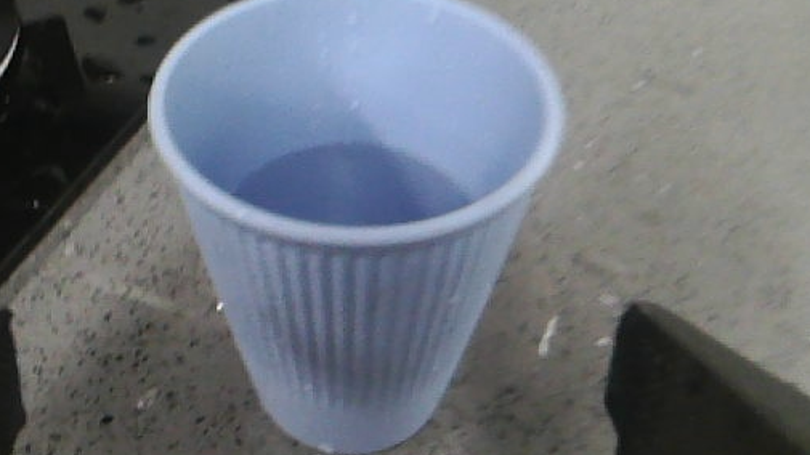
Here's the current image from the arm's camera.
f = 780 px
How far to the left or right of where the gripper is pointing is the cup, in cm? Right 0.9 centimetres.
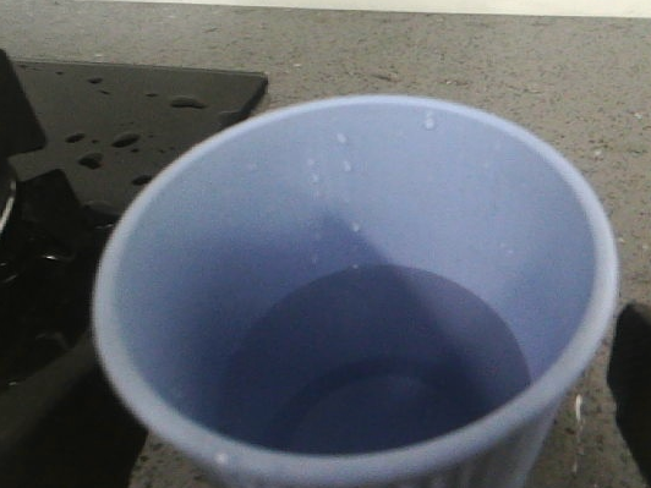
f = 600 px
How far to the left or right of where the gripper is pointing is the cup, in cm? Left 0.9 centimetres.
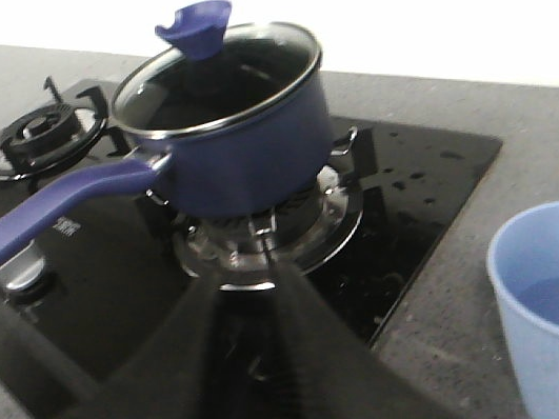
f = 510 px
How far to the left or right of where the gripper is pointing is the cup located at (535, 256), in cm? Right 14.7 centimetres.
